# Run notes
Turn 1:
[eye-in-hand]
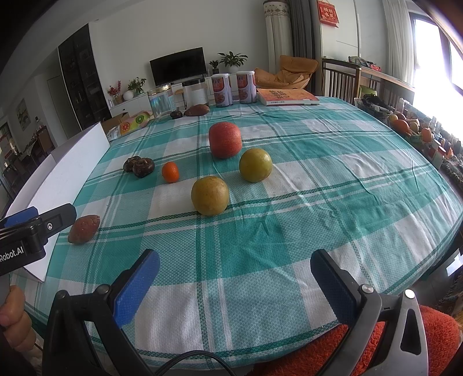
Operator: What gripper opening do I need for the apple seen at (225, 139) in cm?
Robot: A grasp on the apple seen at (225, 139) requires a jaw opening of about 5.5cm.
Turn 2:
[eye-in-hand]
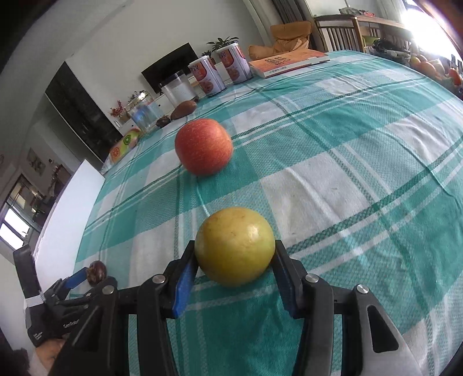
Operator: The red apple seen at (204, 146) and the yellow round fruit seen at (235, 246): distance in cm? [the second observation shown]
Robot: From the red apple seen at (204, 146) to the yellow round fruit seen at (235, 246) it is 11.9cm.
